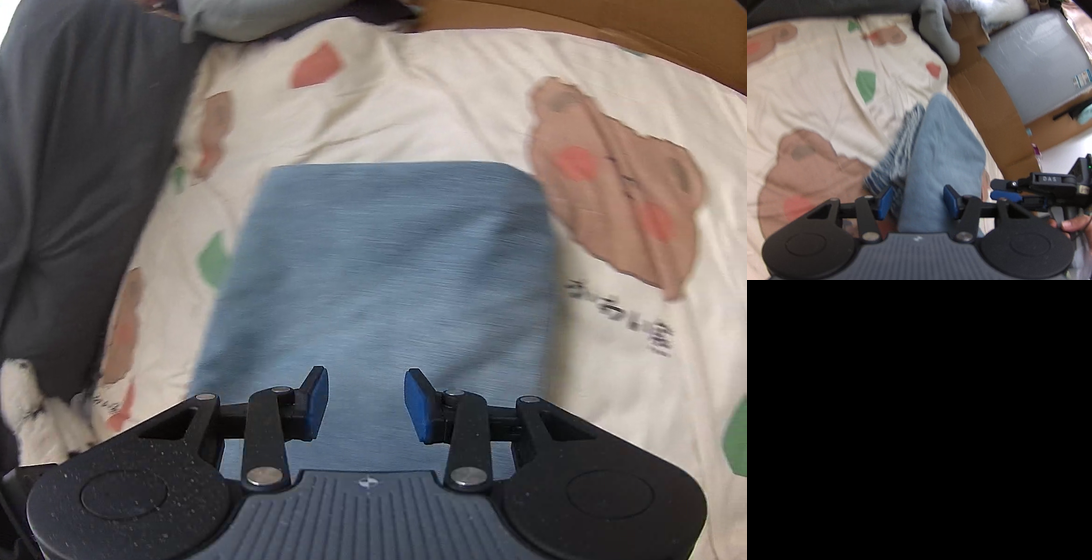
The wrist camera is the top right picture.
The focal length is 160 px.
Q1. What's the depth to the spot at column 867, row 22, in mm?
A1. approximately 341 mm

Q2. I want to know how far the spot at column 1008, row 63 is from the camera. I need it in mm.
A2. approximately 561 mm

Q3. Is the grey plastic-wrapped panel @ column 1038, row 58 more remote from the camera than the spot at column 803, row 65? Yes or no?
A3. yes

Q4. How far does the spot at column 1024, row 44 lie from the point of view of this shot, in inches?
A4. approximately 18.9 in

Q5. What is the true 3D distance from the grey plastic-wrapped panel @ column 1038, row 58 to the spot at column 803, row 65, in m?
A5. approximately 0.844 m

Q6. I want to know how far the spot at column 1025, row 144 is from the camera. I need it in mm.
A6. approximately 616 mm

